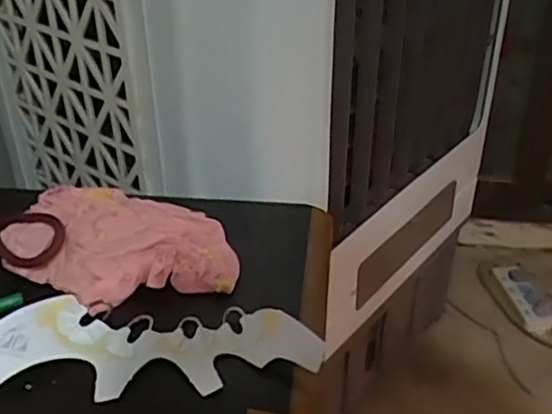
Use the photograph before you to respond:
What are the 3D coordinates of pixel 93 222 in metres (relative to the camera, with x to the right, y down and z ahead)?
(-0.139, 0.012, 0.493)

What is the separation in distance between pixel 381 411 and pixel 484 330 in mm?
307

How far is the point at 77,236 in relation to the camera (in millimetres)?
484

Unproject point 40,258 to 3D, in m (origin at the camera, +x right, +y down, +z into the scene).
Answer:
(-0.171, 0.037, 0.468)

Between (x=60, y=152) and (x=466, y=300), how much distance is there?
2.947 feet

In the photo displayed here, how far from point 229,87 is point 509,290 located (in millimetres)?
972

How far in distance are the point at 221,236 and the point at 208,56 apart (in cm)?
21.1

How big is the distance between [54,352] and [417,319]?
1.00m

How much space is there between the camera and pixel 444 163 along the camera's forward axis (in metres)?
1.04

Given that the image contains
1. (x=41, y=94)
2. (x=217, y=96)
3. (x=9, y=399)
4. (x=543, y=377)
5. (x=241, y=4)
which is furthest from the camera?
(x=543, y=377)

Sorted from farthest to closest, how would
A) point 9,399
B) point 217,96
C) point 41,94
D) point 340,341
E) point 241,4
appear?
point 340,341
point 41,94
point 217,96
point 241,4
point 9,399

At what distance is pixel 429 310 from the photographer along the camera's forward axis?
51.78 inches

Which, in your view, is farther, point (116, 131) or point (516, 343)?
point (516, 343)

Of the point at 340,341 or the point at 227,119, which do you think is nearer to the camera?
the point at 227,119

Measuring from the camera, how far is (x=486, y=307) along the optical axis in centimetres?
135.0

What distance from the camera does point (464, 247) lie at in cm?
149.4

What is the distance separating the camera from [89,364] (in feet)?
1.38

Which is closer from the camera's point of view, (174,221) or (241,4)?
(174,221)

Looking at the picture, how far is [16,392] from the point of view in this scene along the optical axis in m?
0.41

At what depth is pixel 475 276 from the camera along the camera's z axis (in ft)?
4.72

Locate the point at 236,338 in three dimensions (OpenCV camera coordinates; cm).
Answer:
(-2.7, 8.9, 43.6)

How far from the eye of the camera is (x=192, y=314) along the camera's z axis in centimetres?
45.9

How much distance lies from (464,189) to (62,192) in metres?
0.86
